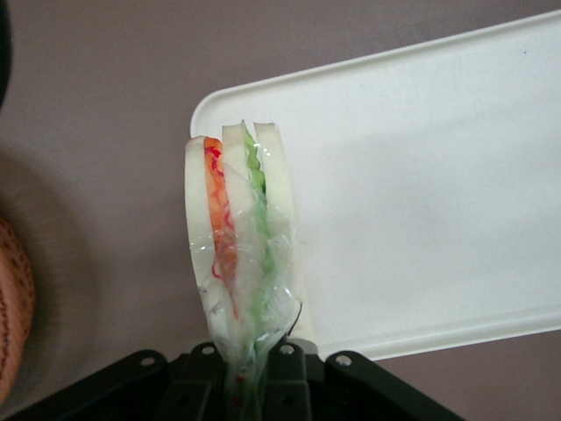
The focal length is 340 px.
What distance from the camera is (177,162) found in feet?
1.002

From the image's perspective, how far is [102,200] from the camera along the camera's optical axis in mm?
315

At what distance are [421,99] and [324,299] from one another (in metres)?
0.195

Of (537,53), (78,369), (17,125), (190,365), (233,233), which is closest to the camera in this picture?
(190,365)

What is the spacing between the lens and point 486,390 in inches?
13.02

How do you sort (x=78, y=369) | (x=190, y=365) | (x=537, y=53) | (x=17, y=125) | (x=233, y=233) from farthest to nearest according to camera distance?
(x=78, y=369)
(x=17, y=125)
(x=537, y=53)
(x=233, y=233)
(x=190, y=365)

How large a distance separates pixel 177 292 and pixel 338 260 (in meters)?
0.157

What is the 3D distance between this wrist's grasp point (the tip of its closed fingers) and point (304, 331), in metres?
0.152

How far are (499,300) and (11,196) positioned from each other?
465 millimetres

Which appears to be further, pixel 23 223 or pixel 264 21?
pixel 23 223

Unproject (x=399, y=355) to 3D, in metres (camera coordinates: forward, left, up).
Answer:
(0.324, -0.112, -0.135)

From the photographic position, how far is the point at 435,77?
0.920ft

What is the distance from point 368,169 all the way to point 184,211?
0.170 meters

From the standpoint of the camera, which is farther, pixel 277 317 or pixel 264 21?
pixel 264 21

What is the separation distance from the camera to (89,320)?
0.335 metres

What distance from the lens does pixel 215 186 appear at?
14.7 centimetres

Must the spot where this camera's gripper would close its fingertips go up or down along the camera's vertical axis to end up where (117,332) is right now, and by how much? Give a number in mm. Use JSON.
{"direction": "down", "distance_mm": 65}

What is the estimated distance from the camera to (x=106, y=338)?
0.338m

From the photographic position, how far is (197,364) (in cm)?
10.9

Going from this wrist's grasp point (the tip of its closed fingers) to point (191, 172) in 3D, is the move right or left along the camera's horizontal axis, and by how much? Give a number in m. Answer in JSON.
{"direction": "left", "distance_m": 0.029}

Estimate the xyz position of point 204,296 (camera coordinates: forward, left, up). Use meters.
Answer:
(0.126, 0.029, -0.030)

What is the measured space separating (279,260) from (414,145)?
0.210m

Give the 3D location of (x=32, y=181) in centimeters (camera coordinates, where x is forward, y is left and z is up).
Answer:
(31.4, 23.3, 3.2)

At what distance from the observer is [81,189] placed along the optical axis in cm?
31.4

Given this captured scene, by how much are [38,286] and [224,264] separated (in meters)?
0.302

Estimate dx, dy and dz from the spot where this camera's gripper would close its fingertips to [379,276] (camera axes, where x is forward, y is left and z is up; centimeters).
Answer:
(15.0, -10.1, -0.4)

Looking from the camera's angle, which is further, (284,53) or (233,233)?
(284,53)
